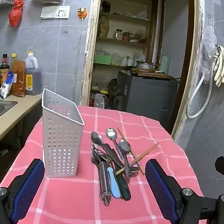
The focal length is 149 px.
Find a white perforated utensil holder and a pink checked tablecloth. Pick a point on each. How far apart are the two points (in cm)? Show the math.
White perforated utensil holder: at (62, 141), depth ≈ 26.1 cm
Pink checked tablecloth: at (82, 219), depth ≈ 21.7 cm
Difference across the image ≈ 13.8 cm
Depth difference = 26.1 - 21.7 = 4.4 cm
Distance = √(difference across the image² + depth difference²) = √(13.8² + 4.4²) = 14.5 cm
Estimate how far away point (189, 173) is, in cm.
34.2
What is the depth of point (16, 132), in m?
0.866
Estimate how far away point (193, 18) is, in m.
0.675
